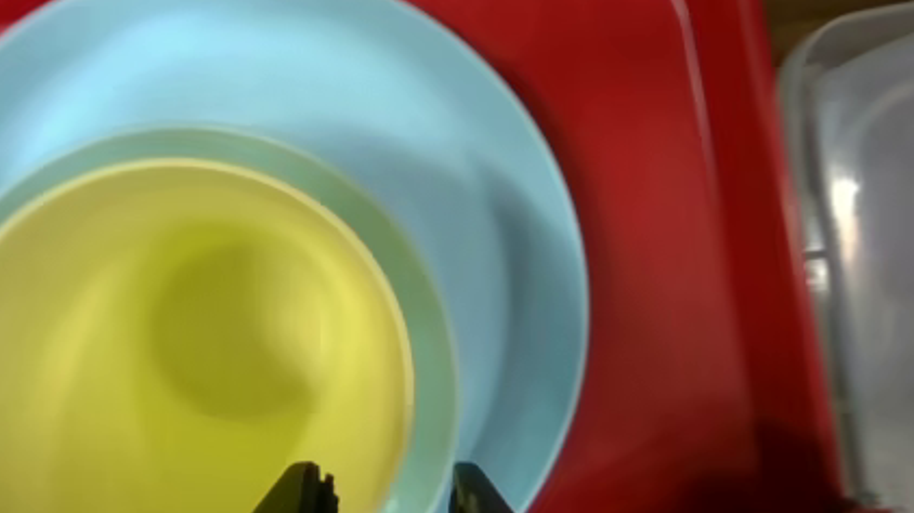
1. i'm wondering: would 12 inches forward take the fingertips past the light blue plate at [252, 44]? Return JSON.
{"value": true}
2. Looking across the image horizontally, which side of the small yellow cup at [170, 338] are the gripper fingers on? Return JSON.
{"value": "right"}
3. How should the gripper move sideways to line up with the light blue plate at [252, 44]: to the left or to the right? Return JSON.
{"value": "left"}
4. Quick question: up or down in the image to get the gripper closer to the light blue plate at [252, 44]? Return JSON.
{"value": "up"}
